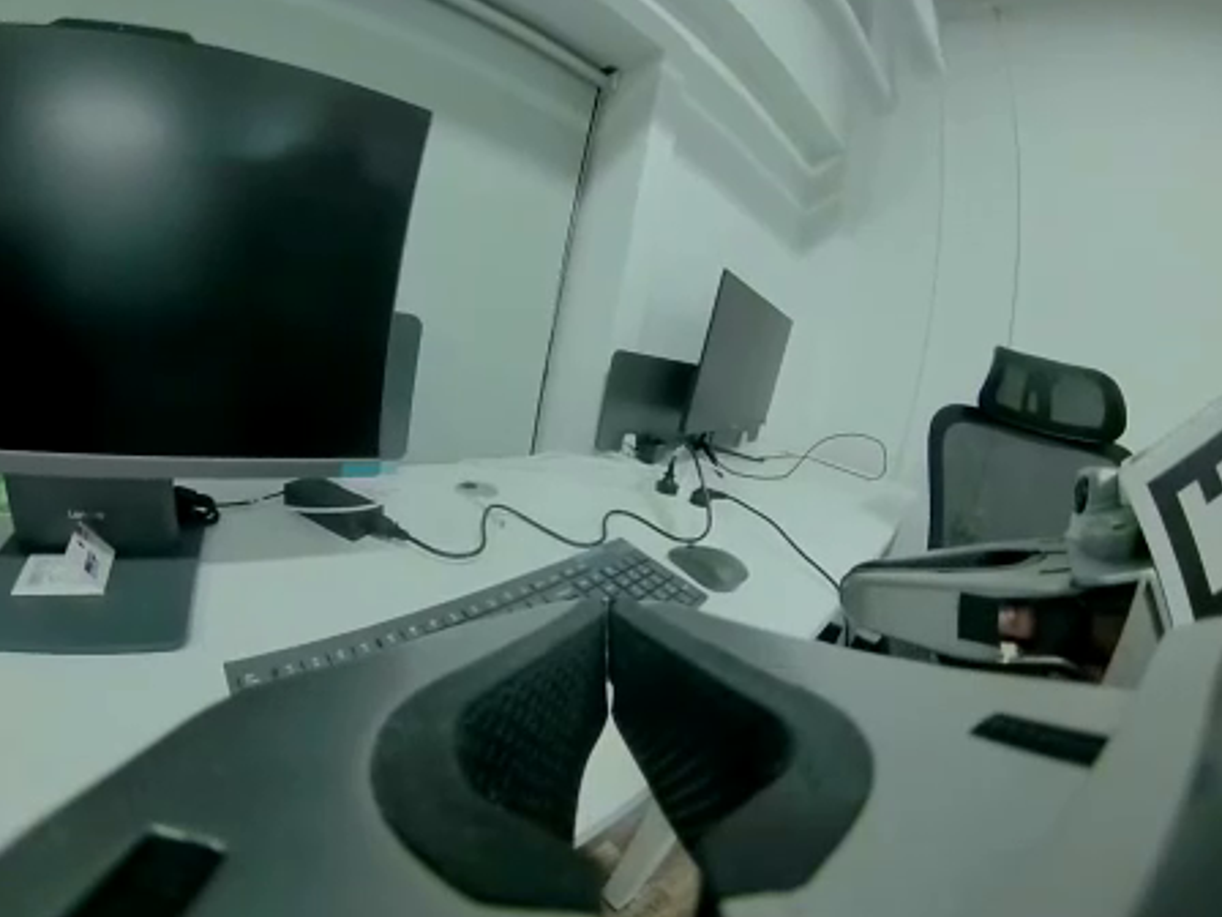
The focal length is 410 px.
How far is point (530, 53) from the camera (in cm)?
84.6
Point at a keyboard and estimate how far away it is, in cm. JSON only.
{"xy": [604, 574], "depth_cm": 41.7}
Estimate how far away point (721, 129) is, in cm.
109.5
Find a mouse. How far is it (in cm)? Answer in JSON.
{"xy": [713, 569], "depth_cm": 47.0}
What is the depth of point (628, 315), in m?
0.957
